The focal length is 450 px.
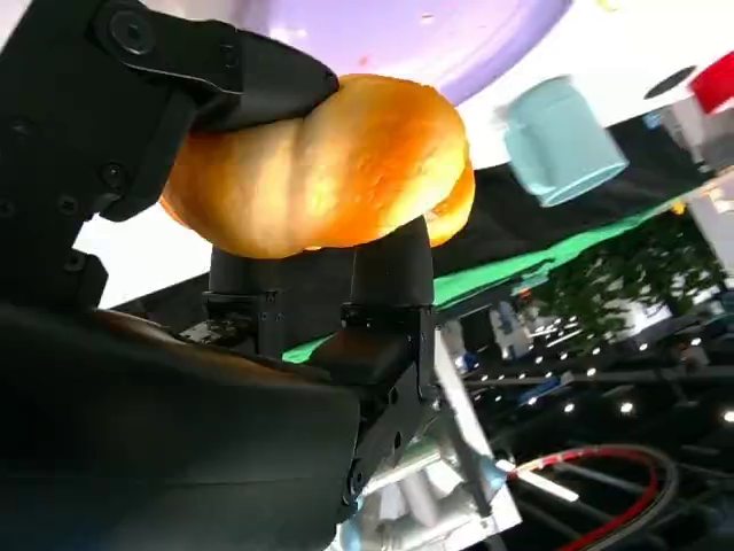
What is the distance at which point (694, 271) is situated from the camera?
11.136 feet

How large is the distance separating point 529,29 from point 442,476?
1.648m

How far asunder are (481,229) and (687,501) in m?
4.398

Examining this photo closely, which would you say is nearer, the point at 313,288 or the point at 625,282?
the point at 313,288

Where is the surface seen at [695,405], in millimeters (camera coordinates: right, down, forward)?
(3339, 1280, 4523)

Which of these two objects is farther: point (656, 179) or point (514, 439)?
point (514, 439)

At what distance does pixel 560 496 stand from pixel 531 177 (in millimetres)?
5446

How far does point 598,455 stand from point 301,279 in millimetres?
5199

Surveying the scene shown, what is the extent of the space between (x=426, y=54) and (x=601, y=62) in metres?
0.226

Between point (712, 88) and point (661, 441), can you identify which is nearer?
point (712, 88)

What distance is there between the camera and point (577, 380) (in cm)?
513.2

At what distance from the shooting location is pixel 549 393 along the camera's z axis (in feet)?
17.305

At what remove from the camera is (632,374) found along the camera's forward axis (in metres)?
4.819

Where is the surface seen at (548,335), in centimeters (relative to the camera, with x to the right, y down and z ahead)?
(194.5, 59.7, 480.5)

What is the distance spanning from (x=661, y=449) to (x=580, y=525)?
1.134m

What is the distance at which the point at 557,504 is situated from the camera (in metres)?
4.743

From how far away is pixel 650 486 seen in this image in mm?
4171

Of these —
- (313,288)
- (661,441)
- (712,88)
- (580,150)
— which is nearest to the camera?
(580,150)

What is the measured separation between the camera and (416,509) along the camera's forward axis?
154.7 centimetres

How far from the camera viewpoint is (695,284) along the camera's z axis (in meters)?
3.415

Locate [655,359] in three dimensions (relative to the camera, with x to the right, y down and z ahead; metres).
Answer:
(3.043, 0.843, 4.704)

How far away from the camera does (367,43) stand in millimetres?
250

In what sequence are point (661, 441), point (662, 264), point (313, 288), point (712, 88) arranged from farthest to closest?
point (661, 441) → point (662, 264) → point (313, 288) → point (712, 88)
